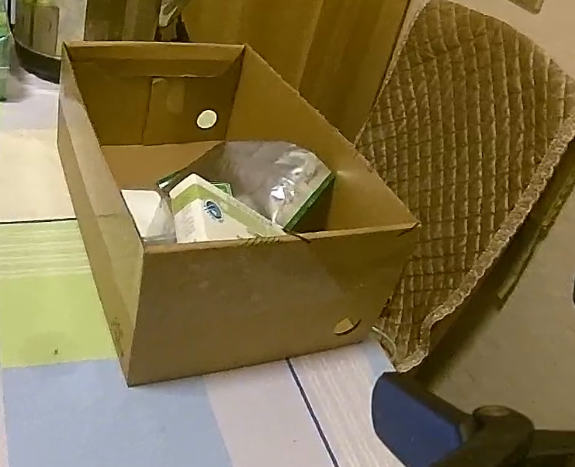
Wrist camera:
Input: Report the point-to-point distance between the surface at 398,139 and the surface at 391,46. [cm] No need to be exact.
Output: 23
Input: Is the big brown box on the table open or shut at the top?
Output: The big brown box is open at the top.
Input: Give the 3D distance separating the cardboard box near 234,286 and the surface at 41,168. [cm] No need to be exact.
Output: 32
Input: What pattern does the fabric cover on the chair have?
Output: A quilted diamond pattern
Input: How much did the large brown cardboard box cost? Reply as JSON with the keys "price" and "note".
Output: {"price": null, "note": "The photo doesn't show what the box cost, so I can't tell."}
